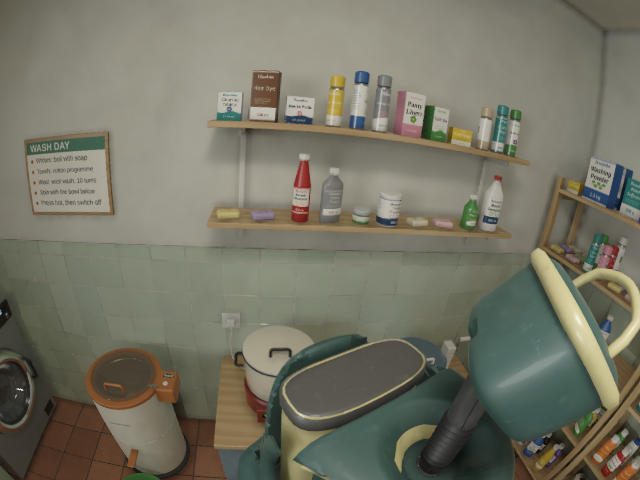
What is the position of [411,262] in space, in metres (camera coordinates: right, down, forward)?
(0.405, 0.100, 1.376)

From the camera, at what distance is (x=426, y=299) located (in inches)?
58.13

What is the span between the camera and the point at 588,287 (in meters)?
1.35

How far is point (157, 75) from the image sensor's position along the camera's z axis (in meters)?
0.92

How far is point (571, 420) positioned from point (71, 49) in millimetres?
1571

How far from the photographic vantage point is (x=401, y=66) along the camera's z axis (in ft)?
3.42

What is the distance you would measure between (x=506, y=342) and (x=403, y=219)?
1020mm

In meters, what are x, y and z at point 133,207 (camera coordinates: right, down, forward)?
(-0.723, -0.126, 1.094)

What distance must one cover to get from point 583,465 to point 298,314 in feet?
6.14

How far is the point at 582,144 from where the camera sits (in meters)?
1.29

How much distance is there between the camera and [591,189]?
1114 millimetres

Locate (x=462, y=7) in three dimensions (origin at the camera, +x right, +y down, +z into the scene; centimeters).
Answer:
(57.4, -93.6, 96.1)

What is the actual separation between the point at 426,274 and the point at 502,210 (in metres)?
0.49

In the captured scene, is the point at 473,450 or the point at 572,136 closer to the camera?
the point at 473,450

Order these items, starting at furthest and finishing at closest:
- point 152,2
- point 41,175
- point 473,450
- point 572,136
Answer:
1. point 572,136
2. point 41,175
3. point 152,2
4. point 473,450

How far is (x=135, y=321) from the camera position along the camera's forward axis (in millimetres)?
1284

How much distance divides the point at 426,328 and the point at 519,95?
123.1 centimetres

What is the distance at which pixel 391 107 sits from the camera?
1102 millimetres

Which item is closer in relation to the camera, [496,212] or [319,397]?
[319,397]

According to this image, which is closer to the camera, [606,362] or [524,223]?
[606,362]

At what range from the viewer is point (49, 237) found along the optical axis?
41.87 inches

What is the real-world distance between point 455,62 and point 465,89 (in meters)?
0.12

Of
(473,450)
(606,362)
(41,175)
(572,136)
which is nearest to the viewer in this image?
(606,362)
